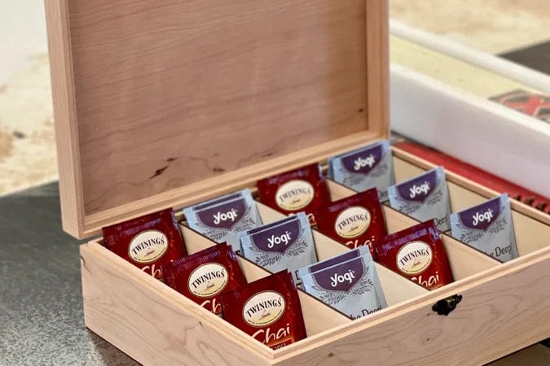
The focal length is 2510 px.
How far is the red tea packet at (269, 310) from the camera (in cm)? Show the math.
Edge pixels: (222, 318), (297, 289)
Actual size ~ 6.6 cm
Size in the image = sqrt((297 - 222)**2 + (318 - 289)**2) = 80 px
Distance from the camera = focal length * actual size / size in the image = 2510 * 6.6 / 80 = 207.1 cm
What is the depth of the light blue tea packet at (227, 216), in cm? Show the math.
Edge pixels: (187, 225), (256, 203)
Actual size ~ 6.5 cm
Size in the image = sqrt((256 - 187)**2 + (225 - 203)**2) = 72 px
Distance from the camera = focal length * actual size / size in the image = 2510 * 6.5 / 72 = 226.6 cm
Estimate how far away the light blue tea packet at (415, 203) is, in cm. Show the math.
Edge pixels: (440, 167), (440, 232)
Actual size ~ 5.9 cm
Size in the image = 232 - 167 = 65 px
Distance from the camera = focal length * actual size / size in the image = 2510 * 5.9 / 65 = 227.8 cm
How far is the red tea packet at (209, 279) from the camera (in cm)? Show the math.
Edge pixels: (164, 269), (221, 314)
Actual size ~ 6.1 cm
Size in the image = sqrt((221 - 164)**2 + (314 - 269)**2) = 73 px
Distance from the camera = focal length * actual size / size in the image = 2510 * 6.1 / 73 = 209.7 cm
